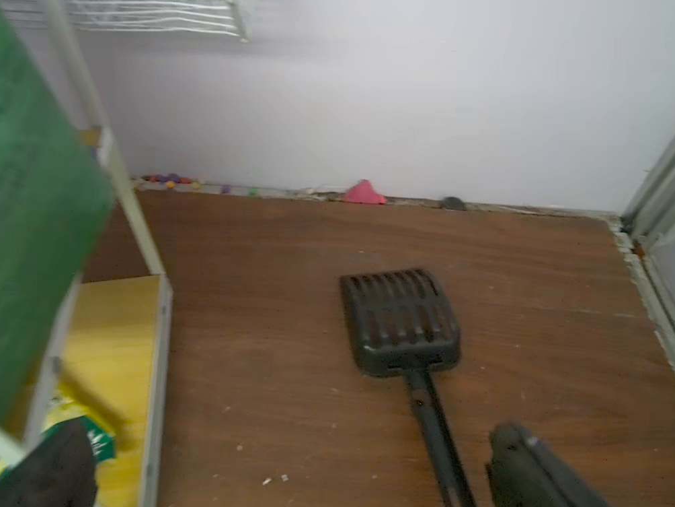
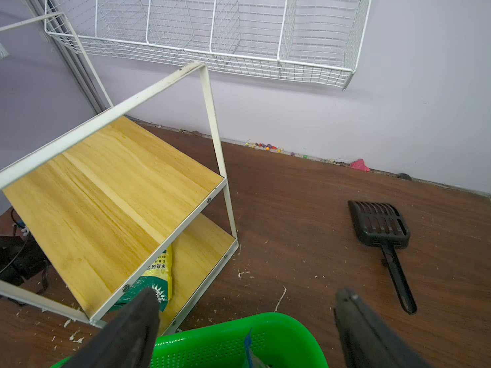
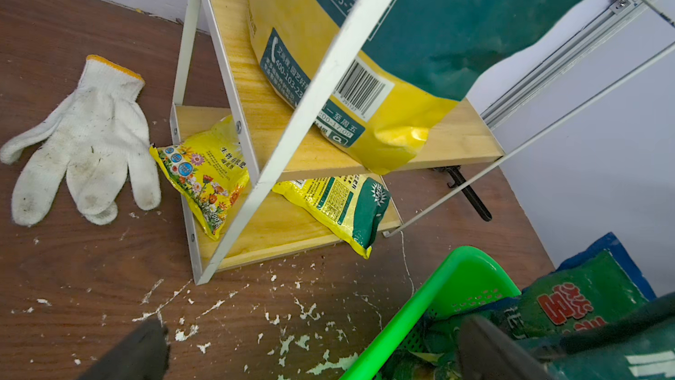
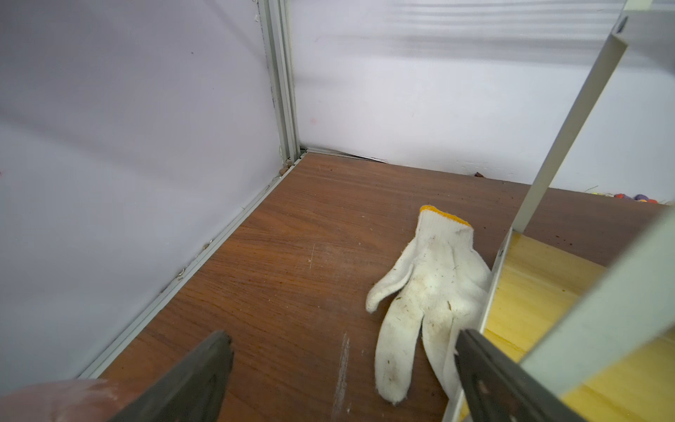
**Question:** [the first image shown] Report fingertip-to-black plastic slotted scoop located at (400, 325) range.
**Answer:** About 33.9 cm

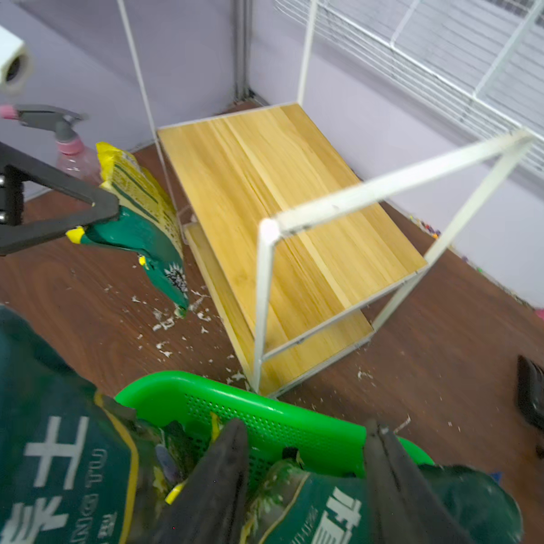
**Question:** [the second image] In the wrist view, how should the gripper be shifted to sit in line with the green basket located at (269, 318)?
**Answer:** 3.2 cm right and 21.1 cm down

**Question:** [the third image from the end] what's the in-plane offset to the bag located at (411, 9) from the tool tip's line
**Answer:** 4.1 cm right and 8.3 cm up

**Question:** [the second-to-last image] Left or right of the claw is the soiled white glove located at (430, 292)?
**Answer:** Right

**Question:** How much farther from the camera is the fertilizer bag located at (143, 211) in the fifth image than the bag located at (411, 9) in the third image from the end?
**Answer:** 13.7 cm

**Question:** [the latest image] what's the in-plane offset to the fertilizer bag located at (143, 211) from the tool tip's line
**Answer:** 13.8 cm left and 1.0 cm up

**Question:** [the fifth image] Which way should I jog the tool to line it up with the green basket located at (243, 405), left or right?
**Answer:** Left

